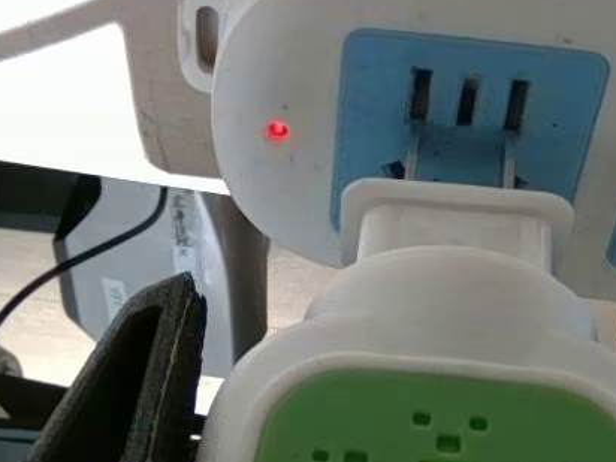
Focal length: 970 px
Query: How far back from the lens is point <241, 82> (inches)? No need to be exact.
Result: 5
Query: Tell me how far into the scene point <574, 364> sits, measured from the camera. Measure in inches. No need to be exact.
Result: 4
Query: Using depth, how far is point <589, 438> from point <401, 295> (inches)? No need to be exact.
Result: 1
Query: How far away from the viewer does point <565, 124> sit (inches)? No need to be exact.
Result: 5
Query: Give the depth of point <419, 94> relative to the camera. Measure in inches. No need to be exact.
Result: 5
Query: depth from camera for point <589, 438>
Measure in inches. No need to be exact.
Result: 3
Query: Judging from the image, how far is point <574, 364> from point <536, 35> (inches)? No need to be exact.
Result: 2
